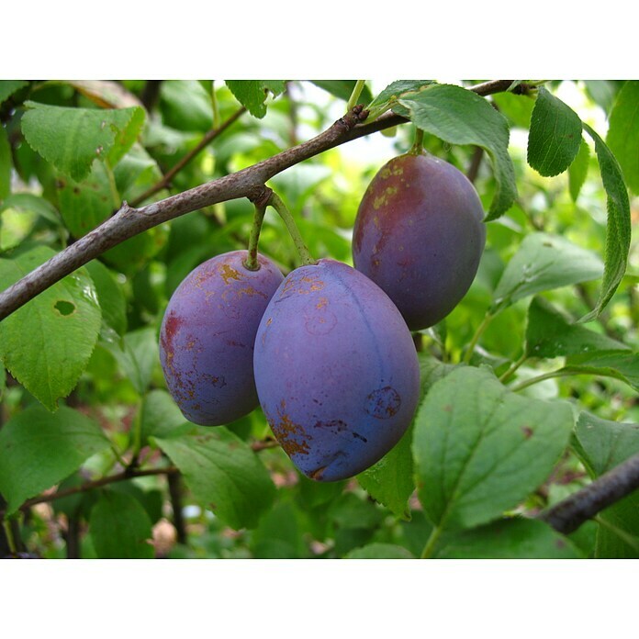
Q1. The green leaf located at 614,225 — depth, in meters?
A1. Around 0.245 m

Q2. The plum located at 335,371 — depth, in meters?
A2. Around 0.221 m

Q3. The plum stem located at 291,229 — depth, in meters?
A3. Around 0.248 m

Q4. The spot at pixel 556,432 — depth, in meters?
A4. Around 0.198 m

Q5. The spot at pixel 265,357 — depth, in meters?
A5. Around 0.229 m

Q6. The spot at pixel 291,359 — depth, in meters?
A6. Around 0.224 m

